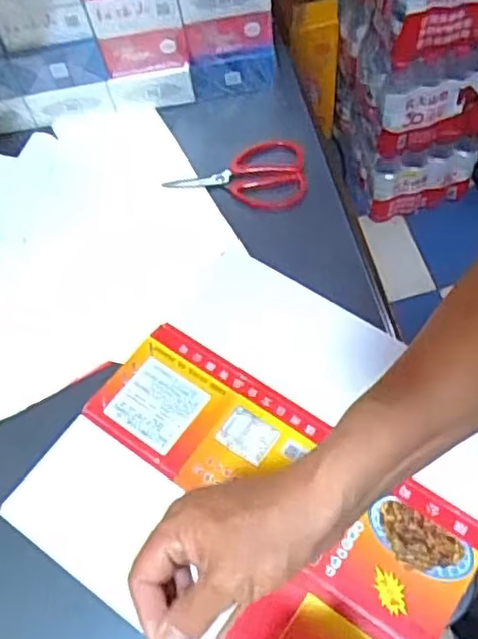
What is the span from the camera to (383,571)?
497 millimetres

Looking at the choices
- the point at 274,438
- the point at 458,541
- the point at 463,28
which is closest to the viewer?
the point at 458,541

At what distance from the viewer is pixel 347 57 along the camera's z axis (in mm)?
1451

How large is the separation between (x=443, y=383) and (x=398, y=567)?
221 mm

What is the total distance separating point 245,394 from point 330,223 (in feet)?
0.66

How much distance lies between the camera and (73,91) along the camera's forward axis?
0.74 meters

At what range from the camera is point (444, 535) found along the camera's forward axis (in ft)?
1.66

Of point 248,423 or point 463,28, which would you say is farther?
point 463,28

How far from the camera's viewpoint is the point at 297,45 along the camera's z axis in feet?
4.81

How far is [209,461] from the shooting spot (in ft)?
1.82

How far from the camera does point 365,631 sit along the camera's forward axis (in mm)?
480

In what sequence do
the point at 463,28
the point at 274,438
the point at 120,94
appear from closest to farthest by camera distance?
the point at 274,438 → the point at 120,94 → the point at 463,28

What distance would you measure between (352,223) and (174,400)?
0.25 m

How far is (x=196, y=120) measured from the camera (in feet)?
2.54

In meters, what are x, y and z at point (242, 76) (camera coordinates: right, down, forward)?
(0.005, -0.269, 0.750)

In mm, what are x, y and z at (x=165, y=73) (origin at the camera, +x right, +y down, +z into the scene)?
(-78, -266, 737)

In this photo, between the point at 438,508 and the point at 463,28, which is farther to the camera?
the point at 463,28

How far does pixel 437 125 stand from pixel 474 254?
15.04 inches

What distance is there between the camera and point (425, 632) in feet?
1.56

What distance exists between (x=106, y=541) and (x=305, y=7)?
1234 mm

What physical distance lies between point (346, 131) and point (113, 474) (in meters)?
1.25

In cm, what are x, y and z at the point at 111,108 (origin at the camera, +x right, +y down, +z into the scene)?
(-14.0, -23.4, 75.9)
